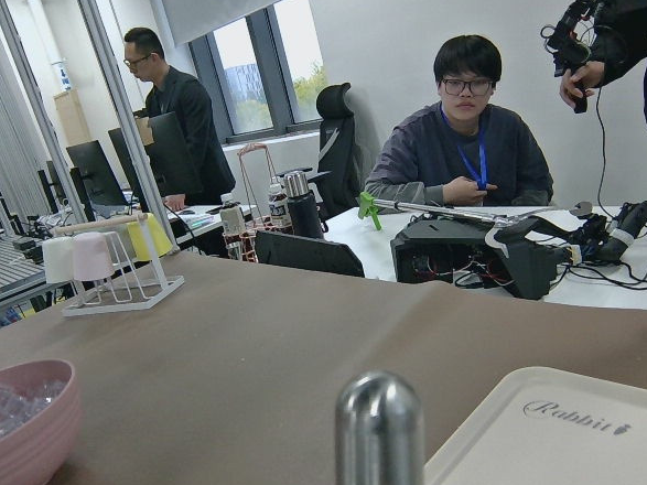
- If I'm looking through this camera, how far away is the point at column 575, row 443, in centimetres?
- Estimated at 41.4cm.
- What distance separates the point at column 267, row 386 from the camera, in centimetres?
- About 62.5cm from the camera.
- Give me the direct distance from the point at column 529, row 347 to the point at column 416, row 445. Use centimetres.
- Around 49.1cm.
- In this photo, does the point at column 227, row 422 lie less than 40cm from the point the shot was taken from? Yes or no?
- No.
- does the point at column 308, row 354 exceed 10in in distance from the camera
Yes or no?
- Yes.
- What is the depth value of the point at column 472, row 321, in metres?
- Depth: 0.650m.
